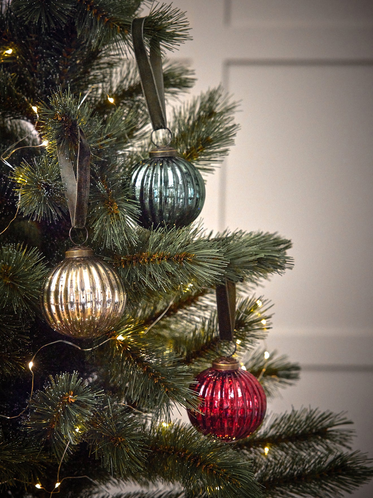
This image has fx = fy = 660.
Question: Judging from the image, how far is the red glass bauble located at column 227, row 401 from the teal glass bauble located at column 167, row 189?
A: 8.4 in
B: 5.6 in
Answer: A

Question: Judging from the image, how far is the looped ribbon located at column 149, row 74 from the pine branch located at column 300, row 433?
A: 52.0 in
B: 16.6 in
C: 29.4 in
Answer: B

Question: Report the longest visible dimension of the looped ribbon located at column 149, row 74.
A: 1.7 in
B: 6.7 in
C: 2.6 in
D: 4.2 in
Answer: D

Question: The teal glass bauble located at column 167, row 189 less wide than 2 in?
A: Yes
B: No
Answer: B

Question: Is the breadth of the red glass bauble located at column 227, row 401 smaller than 1.2 in?
A: Yes
B: No
Answer: B

